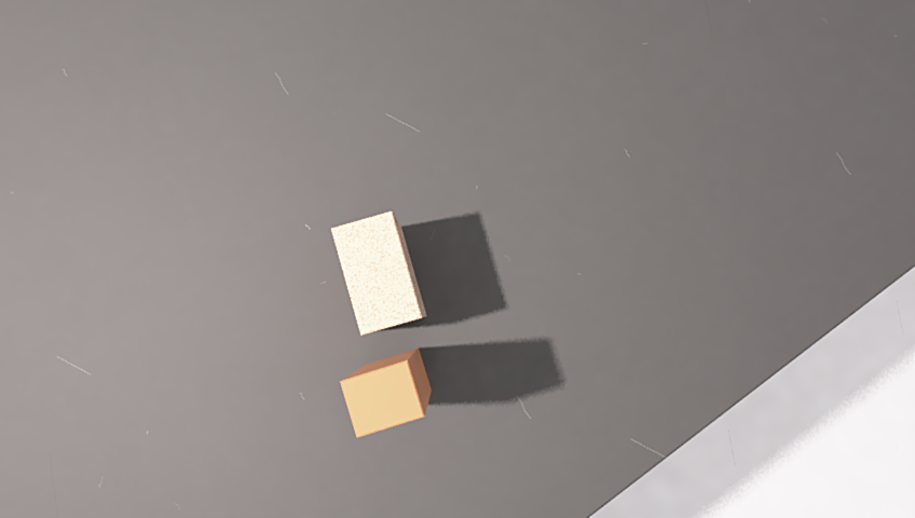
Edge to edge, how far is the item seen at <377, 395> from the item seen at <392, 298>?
~20 millimeters

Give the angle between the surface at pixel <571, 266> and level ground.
~0 deg

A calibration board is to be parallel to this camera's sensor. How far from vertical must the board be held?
~86 deg

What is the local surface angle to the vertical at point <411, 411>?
~90 deg

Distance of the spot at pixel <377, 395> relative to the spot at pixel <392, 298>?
~75 millimeters

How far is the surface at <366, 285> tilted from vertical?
~90 deg

